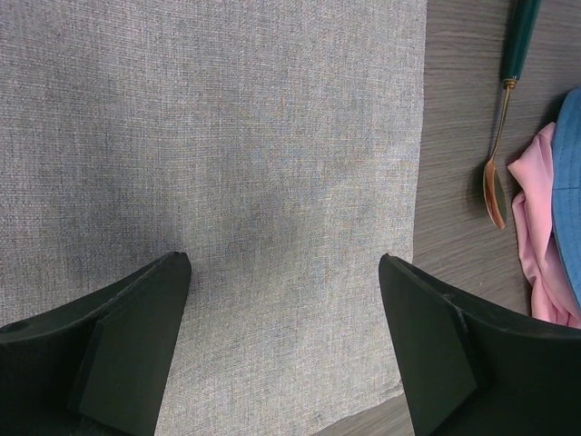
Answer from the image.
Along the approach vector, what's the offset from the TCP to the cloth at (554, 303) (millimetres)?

Still 52 millimetres.

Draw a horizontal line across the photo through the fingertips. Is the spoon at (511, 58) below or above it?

In the photo, the spoon at (511, 58) is above the fingertips.

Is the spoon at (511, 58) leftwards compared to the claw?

No

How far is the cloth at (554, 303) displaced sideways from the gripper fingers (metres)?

Roughly 0.23 metres to the right.

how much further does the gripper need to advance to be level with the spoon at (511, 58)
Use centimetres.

15 centimetres along the approach axis.

